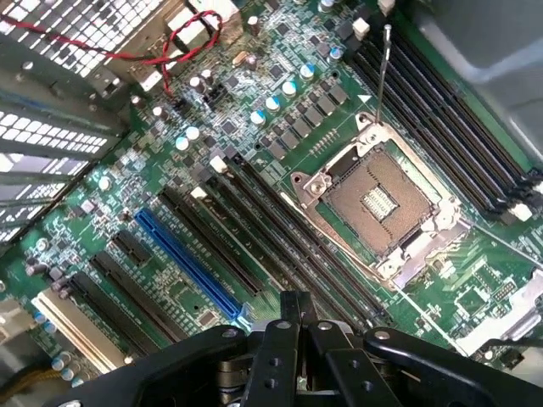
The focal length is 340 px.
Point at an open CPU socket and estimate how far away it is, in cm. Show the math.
Pixel: (383, 198)
Endpoints: (335, 156), (426, 257)
Size in pixels = √((426 − 335)² + (257 − 156)²) = 136 px
Physical size ≈ 8.5 cm
Depth = focal length × physical size ÷ size in pixels = 340 × 8.5 ÷ 136 = 21.2 cm
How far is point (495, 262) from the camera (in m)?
0.218
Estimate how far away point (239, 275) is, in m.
0.210
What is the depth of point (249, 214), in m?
0.213
